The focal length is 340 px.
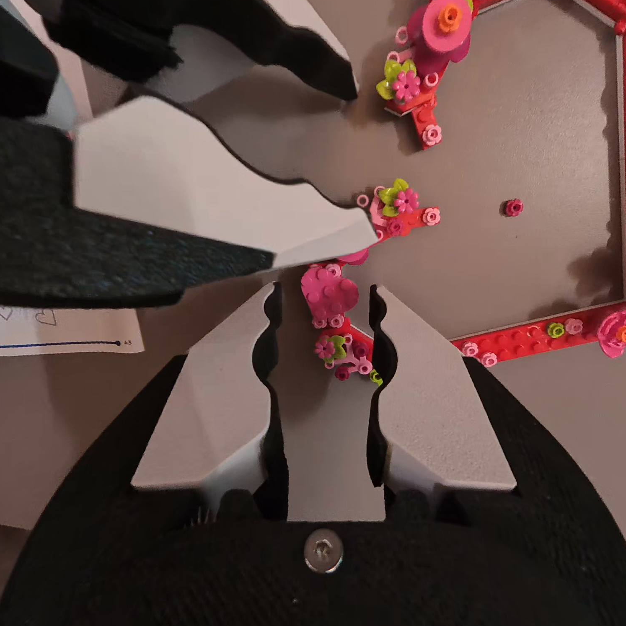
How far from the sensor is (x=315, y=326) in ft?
0.547

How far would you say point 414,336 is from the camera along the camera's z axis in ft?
0.330

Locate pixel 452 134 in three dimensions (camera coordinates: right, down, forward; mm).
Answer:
(62, -78, 146)

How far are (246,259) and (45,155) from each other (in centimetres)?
3.6

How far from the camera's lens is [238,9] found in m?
0.088

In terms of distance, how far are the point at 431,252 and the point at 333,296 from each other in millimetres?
53

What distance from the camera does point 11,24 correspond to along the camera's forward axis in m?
0.050

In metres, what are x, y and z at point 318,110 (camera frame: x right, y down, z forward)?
(0.003, -0.089, 0.149)

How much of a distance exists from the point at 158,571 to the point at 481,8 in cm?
19.0

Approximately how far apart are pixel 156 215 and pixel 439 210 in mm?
132

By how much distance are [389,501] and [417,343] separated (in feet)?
0.518

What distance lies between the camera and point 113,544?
0.056 metres

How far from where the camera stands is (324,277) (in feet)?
0.511

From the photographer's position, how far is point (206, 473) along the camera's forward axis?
6.5 cm

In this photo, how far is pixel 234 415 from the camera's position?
7.7 centimetres

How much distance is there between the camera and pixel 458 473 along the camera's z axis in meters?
0.063

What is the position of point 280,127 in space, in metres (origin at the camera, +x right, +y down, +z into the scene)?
(-0.014, -0.083, 0.152)

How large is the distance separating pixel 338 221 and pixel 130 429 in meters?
0.075
